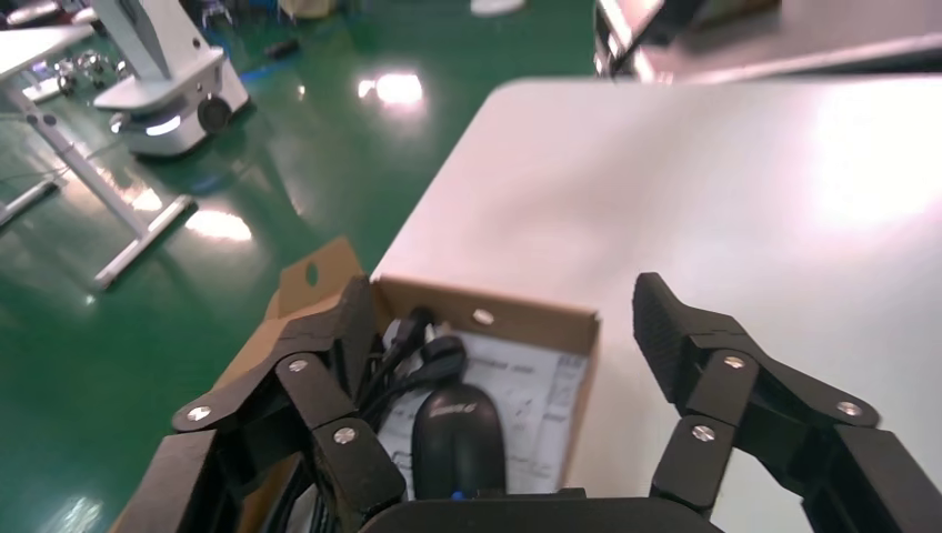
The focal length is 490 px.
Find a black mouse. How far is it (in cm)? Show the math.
Pixel: (459, 463)
Edges: (412, 443), (502, 438)
Size in the image = sqrt((502 - 412)^2 + (443 - 438)^2) = 90 px
True size ≈ 5.9 cm
Distance from the camera = focal length * true size / size in the image = 490 * 5.9 / 90 = 32.1 cm
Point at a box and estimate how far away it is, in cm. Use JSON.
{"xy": [544, 324], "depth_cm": 35.6}
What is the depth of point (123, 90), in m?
2.21
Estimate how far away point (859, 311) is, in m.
0.35
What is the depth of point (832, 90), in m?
0.54
